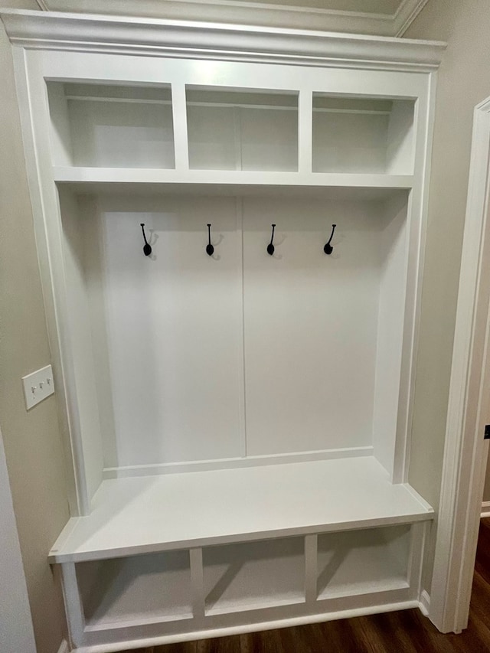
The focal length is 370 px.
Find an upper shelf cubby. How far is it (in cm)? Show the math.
Position in the image: (112, 125)
Edge pixels: (52, 119), (173, 134)
Span in the image = √((173 - 52)² + (134 - 119)²) = 122 px
True span ≈ 44.2 cm
Distance = focal length · true span / span in the image = 370 · 44.2 / 122 = 134.0 cm
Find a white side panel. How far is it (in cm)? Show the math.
Position in the image: (80, 341)
Edge pixels: (66, 191), (92, 497)
Span in the image = √((92 - 66)² + (497 - 191)²) = 307 px
True span ≈ 112.3 cm
Distance = focal length · true span / span in the image = 370 · 112.3 / 307 = 135.3 cm
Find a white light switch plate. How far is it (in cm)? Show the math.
Position in the image: (37, 386)
Edge pixels: (26, 406), (50, 365)
Span in the image = √((50 - 26)² + (406 - 365)²) = 48 px
True span ≈ 14.7 cm
Distance = focal length · true span / span in the image = 370 · 14.7 / 48 = 113.3 cm
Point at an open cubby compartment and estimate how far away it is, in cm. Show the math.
Position in the image: (234, 318)
Edge pixels: (72, 342), (403, 315)
Span in the image = √((403 - 72)² + (342 - 315)²) = 332 px
True span ≈ 136.8 cm
Distance = focal length · true span / span in the image = 370 · 136.8 / 332 = 152.5 cm
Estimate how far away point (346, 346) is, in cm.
160.5
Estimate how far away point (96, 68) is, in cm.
114.1
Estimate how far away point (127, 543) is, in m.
1.212
